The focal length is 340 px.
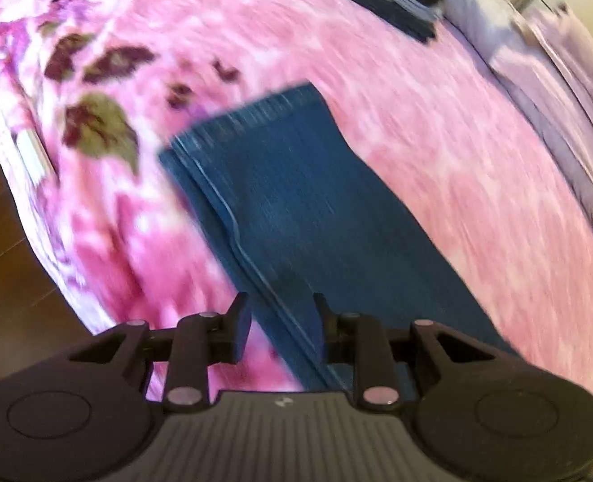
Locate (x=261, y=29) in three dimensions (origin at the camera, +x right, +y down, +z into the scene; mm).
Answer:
(-35, -224, 301)

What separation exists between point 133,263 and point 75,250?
0.039 meters

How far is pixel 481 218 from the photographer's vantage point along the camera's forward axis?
1.154ft

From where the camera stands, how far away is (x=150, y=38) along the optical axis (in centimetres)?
23.0

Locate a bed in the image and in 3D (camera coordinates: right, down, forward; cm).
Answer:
[450,123], at (21.7, -16.1, 40.9)

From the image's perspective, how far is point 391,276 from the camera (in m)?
0.241

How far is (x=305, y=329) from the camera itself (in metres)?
0.195

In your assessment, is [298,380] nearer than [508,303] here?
Yes

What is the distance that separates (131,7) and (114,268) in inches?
10.10

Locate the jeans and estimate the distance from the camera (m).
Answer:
(315,221), 0.230 m

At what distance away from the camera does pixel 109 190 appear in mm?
177

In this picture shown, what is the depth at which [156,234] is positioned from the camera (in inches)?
7.13

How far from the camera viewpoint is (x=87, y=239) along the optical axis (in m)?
0.167

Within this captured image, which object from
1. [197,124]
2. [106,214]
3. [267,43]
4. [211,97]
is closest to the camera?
[106,214]

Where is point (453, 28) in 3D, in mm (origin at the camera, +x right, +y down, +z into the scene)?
(383, -496, 610)

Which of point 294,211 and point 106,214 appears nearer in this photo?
point 106,214

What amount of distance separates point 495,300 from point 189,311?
303mm

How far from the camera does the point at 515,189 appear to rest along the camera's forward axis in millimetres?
432

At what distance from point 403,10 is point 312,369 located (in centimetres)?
56.3
